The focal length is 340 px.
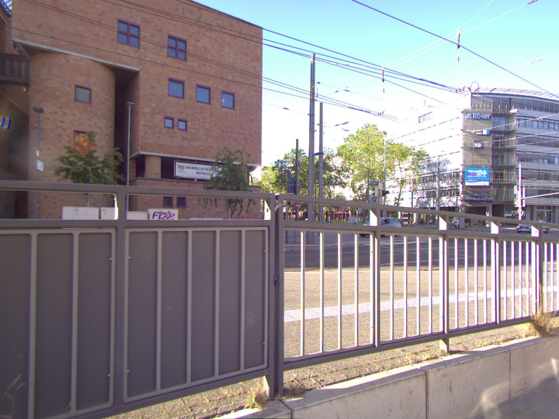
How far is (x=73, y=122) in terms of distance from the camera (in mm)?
25210

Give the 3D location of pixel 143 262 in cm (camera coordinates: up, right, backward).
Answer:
(-144, -384, -950)

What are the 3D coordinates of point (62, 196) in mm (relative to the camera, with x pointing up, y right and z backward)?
(923, -16104, -24823)

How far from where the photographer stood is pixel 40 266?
28.2 ft

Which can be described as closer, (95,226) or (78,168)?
(95,226)

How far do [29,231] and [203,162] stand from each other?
20.8 m

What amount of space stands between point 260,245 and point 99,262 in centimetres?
579

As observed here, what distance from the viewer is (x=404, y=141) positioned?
64557mm

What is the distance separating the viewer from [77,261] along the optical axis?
9416 mm

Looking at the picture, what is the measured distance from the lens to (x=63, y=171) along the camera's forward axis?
2108cm

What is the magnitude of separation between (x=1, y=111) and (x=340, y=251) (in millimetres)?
37714

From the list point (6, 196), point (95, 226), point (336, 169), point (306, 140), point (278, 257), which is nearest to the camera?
point (278, 257)

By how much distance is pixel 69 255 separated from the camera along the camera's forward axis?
31.4 feet

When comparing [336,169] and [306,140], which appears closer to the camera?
[306,140]

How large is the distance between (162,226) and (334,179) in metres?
49.3

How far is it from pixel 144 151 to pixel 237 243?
1882 cm

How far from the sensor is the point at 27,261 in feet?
29.7

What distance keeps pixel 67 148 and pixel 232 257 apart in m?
15.6

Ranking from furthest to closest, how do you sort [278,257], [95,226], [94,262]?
1. [95,226]
2. [278,257]
3. [94,262]

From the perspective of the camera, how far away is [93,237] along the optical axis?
12.3m

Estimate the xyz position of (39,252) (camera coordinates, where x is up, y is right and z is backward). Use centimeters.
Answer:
(-115, -660, -919)

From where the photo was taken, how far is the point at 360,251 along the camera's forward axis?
1331cm

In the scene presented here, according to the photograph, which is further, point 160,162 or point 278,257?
point 160,162
